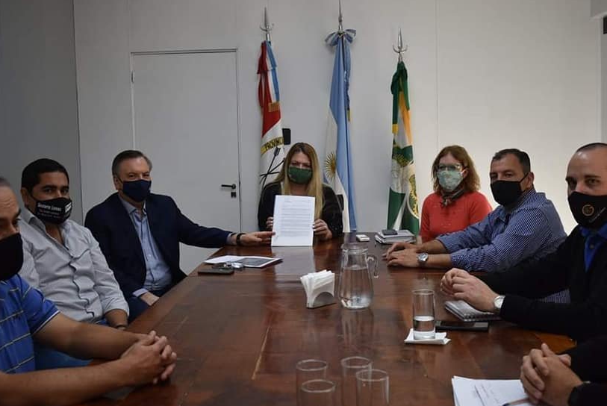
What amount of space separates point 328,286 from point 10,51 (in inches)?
132

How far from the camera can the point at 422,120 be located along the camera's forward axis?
5542 mm

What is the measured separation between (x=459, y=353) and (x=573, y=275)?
0.70 metres

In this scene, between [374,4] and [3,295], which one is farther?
[374,4]

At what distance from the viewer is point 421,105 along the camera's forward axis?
18.1 ft

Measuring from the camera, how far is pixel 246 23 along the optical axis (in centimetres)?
555

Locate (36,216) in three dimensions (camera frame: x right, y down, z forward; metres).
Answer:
(-1.14, 0.06, 2.67)

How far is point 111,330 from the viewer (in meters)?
1.81

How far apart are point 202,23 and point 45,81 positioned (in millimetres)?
1438

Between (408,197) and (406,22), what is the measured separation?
1.53m

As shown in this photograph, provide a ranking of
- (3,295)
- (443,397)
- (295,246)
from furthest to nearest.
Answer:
(295,246), (3,295), (443,397)

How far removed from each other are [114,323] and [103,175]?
3.24m

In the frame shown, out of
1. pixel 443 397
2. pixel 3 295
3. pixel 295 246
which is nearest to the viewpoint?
pixel 443 397

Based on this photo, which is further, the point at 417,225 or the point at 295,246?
the point at 417,225

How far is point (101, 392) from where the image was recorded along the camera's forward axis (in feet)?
4.76

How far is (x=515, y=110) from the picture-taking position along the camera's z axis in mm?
5485

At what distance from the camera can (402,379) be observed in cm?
150

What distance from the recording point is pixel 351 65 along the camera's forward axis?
5503 millimetres

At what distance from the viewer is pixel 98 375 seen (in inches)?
57.3

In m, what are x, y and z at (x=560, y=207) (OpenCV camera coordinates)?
(2.29, 0.04, 5.54)

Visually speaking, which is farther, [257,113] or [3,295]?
[257,113]

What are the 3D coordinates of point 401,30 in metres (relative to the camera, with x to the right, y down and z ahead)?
(0.86, -1.51, 5.46)

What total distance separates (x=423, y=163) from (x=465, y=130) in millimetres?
466
